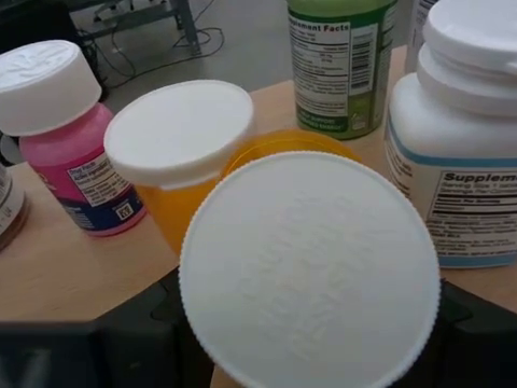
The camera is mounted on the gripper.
Does a 2.2 in opening suffice to grasp the pink bottle at pixel (35,86) across its width?
yes

Checking: how far is the green bottle at pixel (340,28) from my camera right now (inches)?
about 5.7 in

Out of the pink bottle at pixel (35,86) and the white cap at pixel (309,274), which one is the farther away?
the pink bottle

Estimate, in the real 3D scene, the distance from the white cap at pixel (309,274) to the pink bottle at pixel (35,86). [inches]
about 4.2 in

